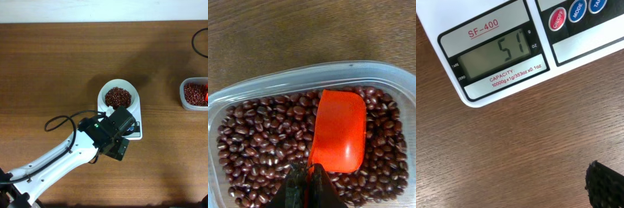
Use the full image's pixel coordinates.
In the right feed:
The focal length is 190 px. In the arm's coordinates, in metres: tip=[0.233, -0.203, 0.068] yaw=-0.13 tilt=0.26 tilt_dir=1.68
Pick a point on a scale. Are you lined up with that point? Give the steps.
Scale: pixel (491, 69)
Going straight down, the gripper lands at: (506, 124)
Error right in the image: about -0.012 m
Error up in the image: about 0.050 m
Image right, in the arm's axes = (cos(yaw), sin(yaw)) = (cos(-0.13), sin(-0.13)) = (0.992, -0.130)
Image up, in the arm's axes = (-sin(yaw), cos(yaw)) = (0.130, 0.992)
Move = error right * image right + error up * image up = -0.012 * (0.992, -0.130) + 0.050 * (0.130, 0.992) = (-0.005, 0.051) m
New position = tip + move = (0.233, -0.203) + (-0.005, 0.051) = (0.228, -0.152) m
Distance to move = sqrt((-0.005)^2 + 0.051^2) = 0.051 m
Lined up (within 0.02 m)? 0.051 >= 0.02, so no
